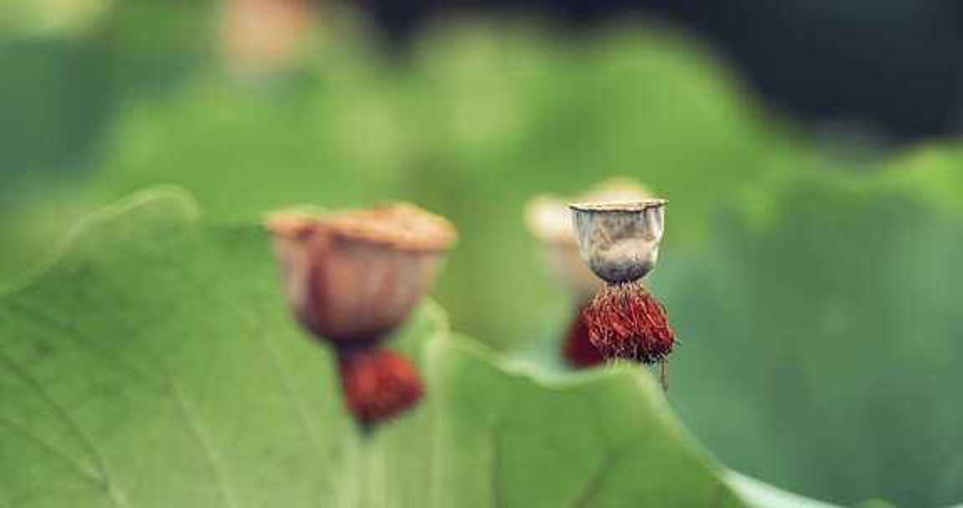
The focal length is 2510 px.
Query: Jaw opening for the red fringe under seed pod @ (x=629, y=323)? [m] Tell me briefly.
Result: 0.044m wide.
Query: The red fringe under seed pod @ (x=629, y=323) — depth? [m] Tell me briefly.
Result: Around 1.167m.
